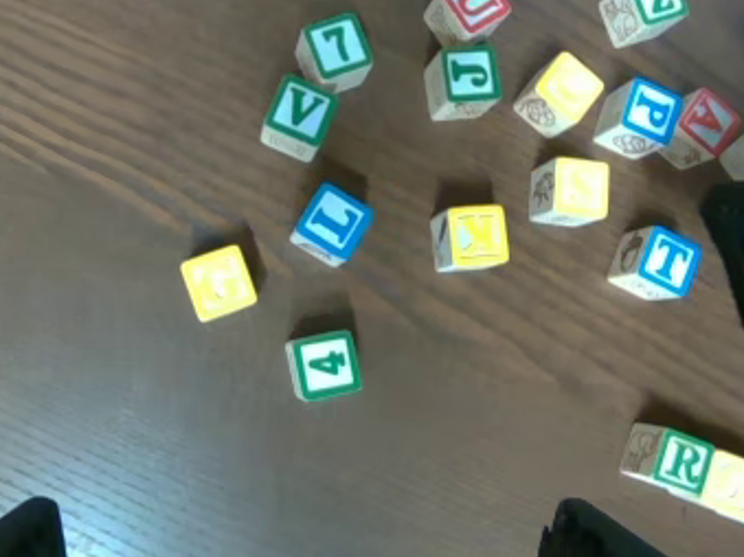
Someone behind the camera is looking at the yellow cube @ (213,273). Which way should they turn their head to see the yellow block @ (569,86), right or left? right
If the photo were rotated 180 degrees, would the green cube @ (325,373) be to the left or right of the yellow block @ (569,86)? right
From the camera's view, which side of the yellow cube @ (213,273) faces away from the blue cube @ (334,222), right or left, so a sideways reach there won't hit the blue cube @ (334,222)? left
